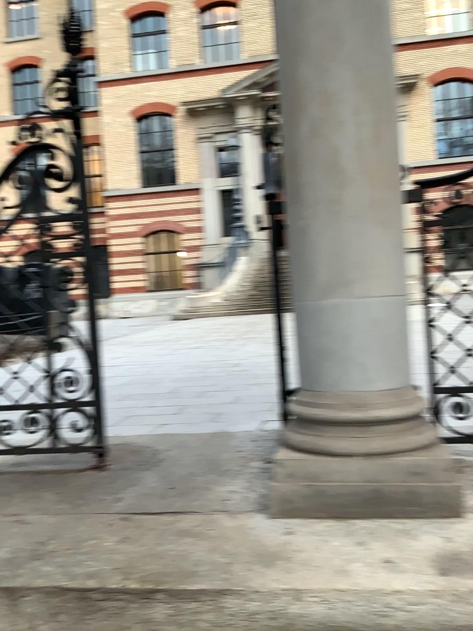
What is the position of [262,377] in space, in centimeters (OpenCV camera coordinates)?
(20, 47, 471)

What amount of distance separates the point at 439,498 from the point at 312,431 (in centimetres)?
42

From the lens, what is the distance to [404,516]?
1.84 metres

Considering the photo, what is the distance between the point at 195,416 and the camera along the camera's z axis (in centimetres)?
377

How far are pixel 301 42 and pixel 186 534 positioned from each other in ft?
5.07

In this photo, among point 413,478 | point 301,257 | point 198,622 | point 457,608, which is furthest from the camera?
point 301,257

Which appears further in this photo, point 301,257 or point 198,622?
point 301,257

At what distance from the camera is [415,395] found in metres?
1.99

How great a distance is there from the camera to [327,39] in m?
1.95

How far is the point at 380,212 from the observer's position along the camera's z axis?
197 cm

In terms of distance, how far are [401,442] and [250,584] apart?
0.67 m

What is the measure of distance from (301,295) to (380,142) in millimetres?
546

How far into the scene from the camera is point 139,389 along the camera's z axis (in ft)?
15.1

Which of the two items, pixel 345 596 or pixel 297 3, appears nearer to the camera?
pixel 345 596

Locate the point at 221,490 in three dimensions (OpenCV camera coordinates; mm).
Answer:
(-53, 619, 2244)

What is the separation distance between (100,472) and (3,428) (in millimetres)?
543

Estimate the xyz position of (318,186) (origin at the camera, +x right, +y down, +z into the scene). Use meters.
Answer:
(0.26, -0.41, 1.97)

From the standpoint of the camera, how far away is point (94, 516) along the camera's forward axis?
205 centimetres

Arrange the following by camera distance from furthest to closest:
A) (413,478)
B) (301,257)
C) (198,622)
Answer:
1. (301,257)
2. (413,478)
3. (198,622)

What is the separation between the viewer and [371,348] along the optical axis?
6.46ft

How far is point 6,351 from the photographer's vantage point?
2800mm

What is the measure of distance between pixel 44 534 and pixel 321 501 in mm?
842
